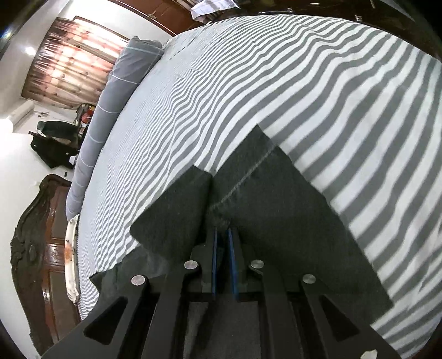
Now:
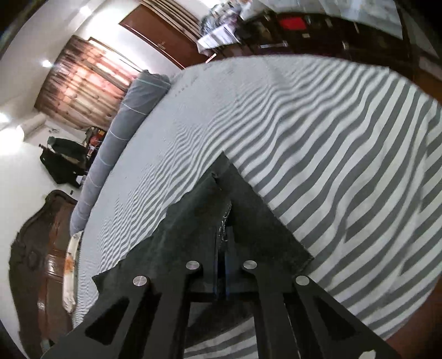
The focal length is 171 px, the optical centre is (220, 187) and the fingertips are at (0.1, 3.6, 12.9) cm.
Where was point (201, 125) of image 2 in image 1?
[210, 87]
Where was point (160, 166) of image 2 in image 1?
[155, 142]
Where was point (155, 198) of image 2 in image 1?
[151, 187]
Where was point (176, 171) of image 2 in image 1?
[178, 151]
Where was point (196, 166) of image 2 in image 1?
[210, 144]
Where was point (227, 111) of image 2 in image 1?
[250, 69]
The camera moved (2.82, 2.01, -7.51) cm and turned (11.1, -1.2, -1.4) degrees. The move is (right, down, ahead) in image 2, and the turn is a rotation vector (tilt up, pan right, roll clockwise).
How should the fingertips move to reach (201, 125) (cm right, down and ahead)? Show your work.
Match in image 1: (210, 87)
Lens distortion: large, but it mostly cancels out here
Without the rotation = (210, 87) rotated by (-11.1, 1.2, 1.4) degrees = (216, 127)
Parallax in x = 216 - 201 = 15 px
Pixels from centre = 216 - 220 = -4 px
Depth = (focal length * move right - pixels from centre * move ahead) / parallax = (171 * 2.82 - (-4) * (-7.51)) / 15 = (482.22 - 30.04) / 15 = 452.18 / 15 = 30.1 cm
Right of the camera ≈ -3.5 cm
Down from the camera ≈ -11.3 cm
From the fingertips = (right, down, depth) - fingertips = (-3.5, -11.3, 30.1) - (0.1, 3.6, 12.9) = (-3.6, -14.9, 17.2) cm
Between the fingers? no
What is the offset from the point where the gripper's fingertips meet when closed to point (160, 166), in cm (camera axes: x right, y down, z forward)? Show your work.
Match in image 1: (155, 142)
Lens distortion: small
Without the rotation = (155, 142) rotated by (-11.1, 1.2, 1.4) degrees = (162, 175)
Parallax in y = 175 - 166 = 9 px, too small to triangulate
Depth ≈ 33.8 cm
Right of the camera ≈ -12.5 cm
Down from the camera ≈ -4.3 cm
From the fingertips = (right, down, depth) - fingertips = (-12.5, -4.3, 33.8) - (0.1, 3.6, 12.9) = (-12.6, -7.9, 20.9) cm
Between the fingers? no
